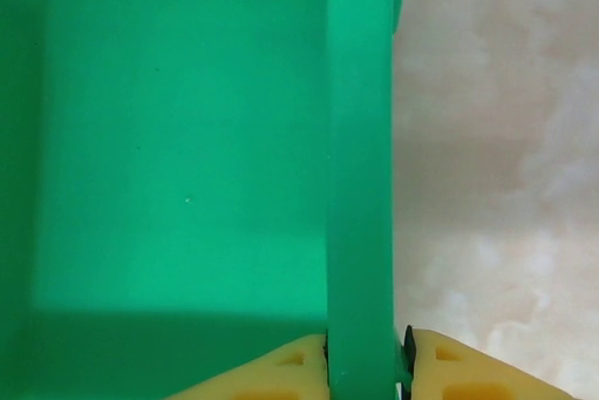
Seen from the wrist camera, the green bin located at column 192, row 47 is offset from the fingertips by 5.6 cm left.
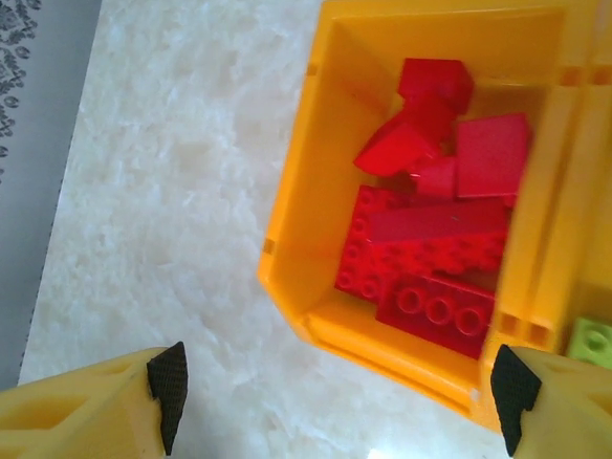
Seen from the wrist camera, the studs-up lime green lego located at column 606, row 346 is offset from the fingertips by 11.3 cm right.
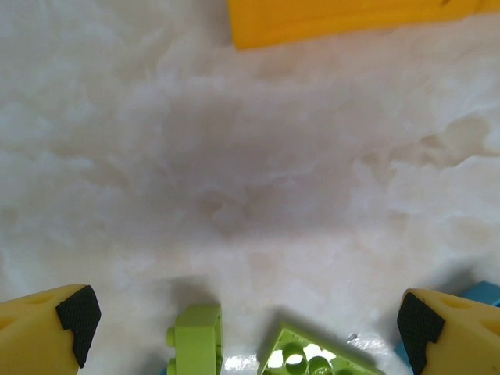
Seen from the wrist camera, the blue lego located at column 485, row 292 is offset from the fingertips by 12.6 cm right.
